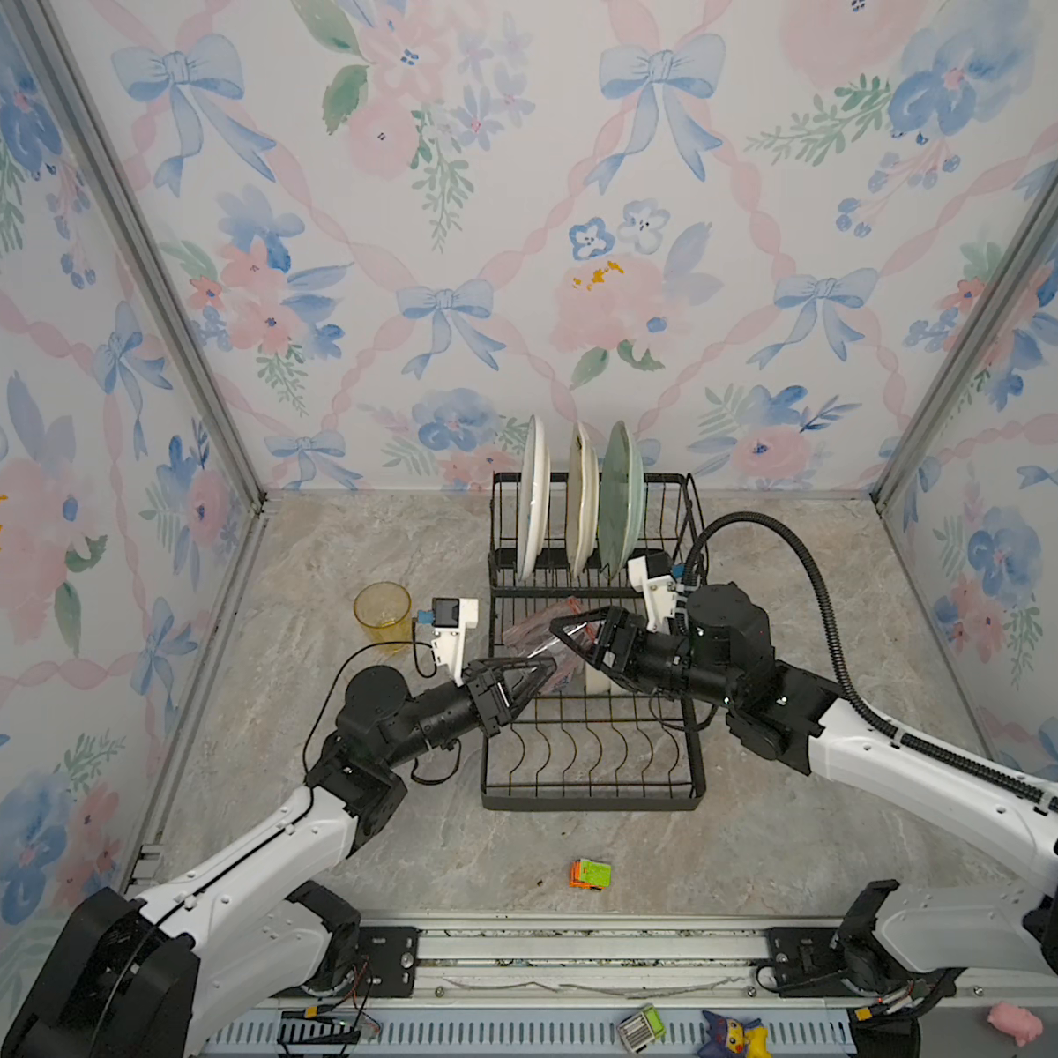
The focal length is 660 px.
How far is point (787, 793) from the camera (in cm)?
88.4
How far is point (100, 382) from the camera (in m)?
0.830
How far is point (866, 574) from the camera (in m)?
1.121
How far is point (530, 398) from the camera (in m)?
1.108
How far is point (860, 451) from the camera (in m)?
1.210
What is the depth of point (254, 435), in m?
1.156
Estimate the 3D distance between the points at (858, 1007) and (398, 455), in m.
1.033
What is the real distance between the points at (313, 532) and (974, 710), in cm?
112.1
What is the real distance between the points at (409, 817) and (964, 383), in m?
1.062
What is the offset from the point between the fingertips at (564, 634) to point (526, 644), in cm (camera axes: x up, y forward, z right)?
-1.1, 0.0, -4.3
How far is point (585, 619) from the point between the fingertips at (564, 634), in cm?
6.4
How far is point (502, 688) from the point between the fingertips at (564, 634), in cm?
10.3
